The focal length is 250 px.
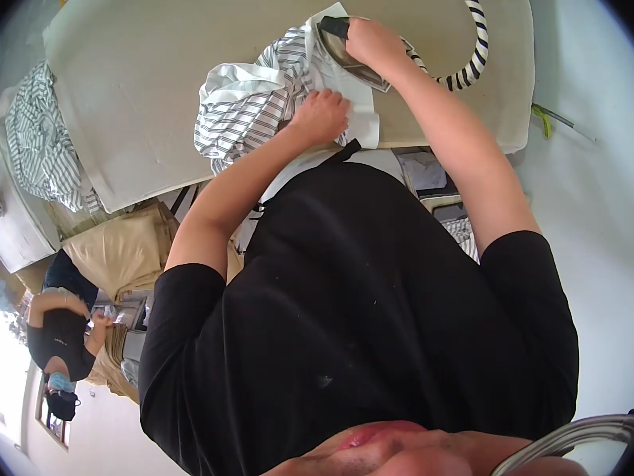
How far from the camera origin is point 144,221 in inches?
27.81

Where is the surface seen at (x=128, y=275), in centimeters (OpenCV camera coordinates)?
(-71.5, 13.9, 72.3)

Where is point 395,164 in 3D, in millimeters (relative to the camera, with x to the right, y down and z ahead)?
(194, -183, 567)

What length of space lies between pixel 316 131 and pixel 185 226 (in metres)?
0.28

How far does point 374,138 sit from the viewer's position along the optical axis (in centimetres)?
53.5

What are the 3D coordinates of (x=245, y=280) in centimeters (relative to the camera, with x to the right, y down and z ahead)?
(-7.1, 4.2, 23.4)

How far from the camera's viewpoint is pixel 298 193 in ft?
1.16

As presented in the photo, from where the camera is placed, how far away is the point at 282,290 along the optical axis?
0.683 feet

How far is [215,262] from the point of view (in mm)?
302

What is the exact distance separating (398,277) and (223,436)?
196 millimetres

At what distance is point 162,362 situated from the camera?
0.18 metres

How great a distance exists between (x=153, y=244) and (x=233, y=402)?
764mm

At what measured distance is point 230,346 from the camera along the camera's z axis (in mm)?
177

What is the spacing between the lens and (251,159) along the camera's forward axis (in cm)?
37.9

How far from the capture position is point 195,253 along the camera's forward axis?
0.29m
